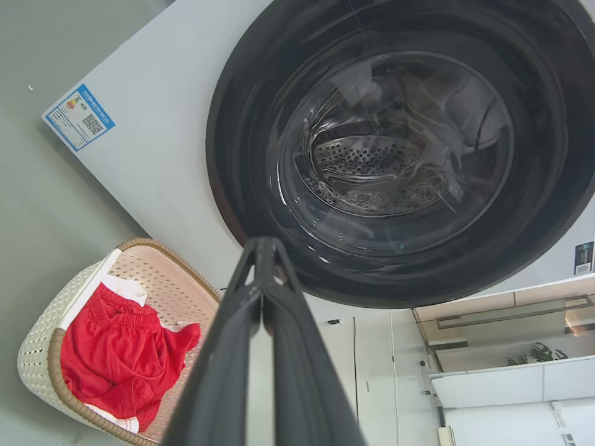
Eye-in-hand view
**Please report the distance between the lens and pixel (254, 135).**
40.5 centimeters

**So how far is pixel (283, 190) from pixel (379, 87)?**
18.5 centimeters

**Please compute the straight-line distance between pixel (490, 154) and pixel (254, 135).**
30.5 centimeters

**Less than 80 centimeters from the camera: is that where pixel (379, 87) is? (Y/N)**
Y

